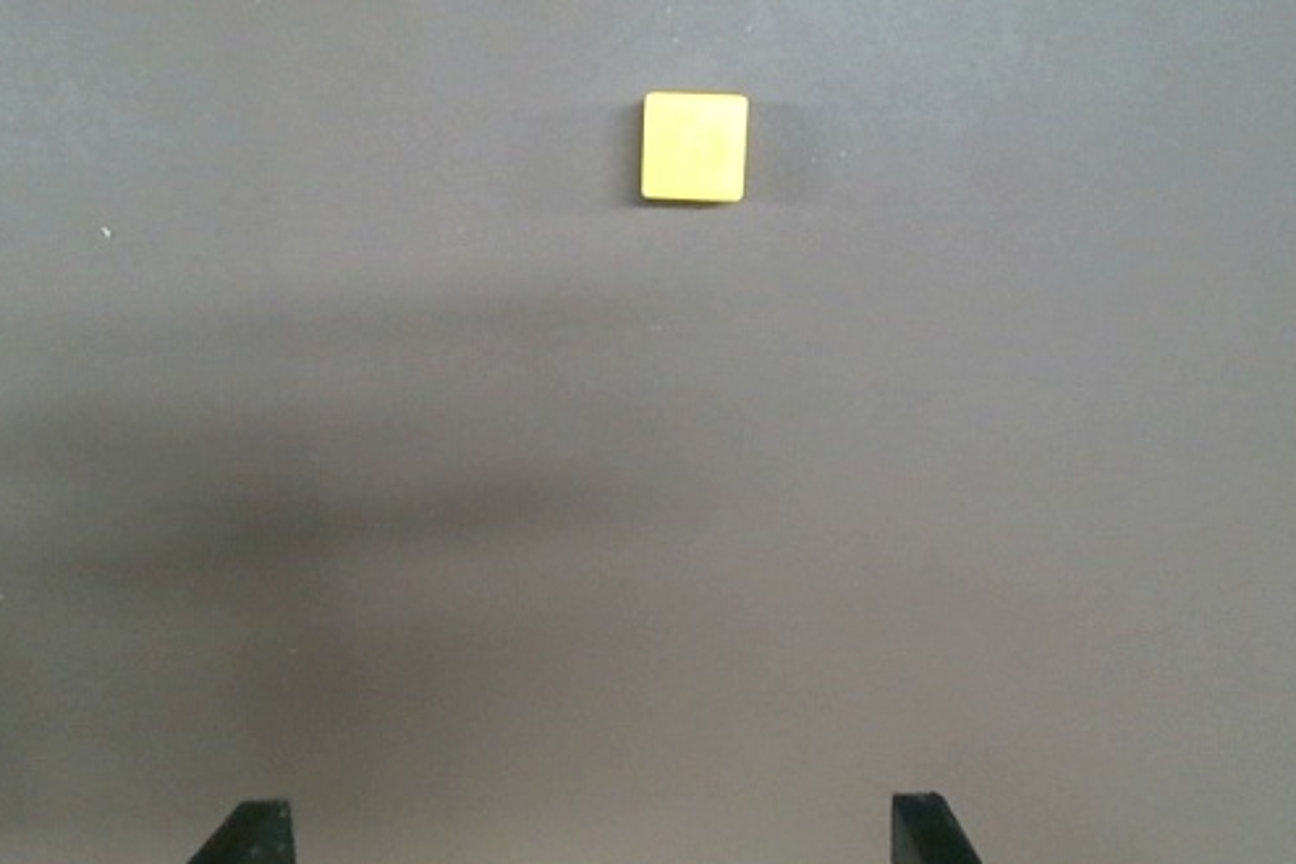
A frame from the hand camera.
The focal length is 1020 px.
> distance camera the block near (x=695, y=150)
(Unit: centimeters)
around 48.6cm
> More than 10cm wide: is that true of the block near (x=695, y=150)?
nope
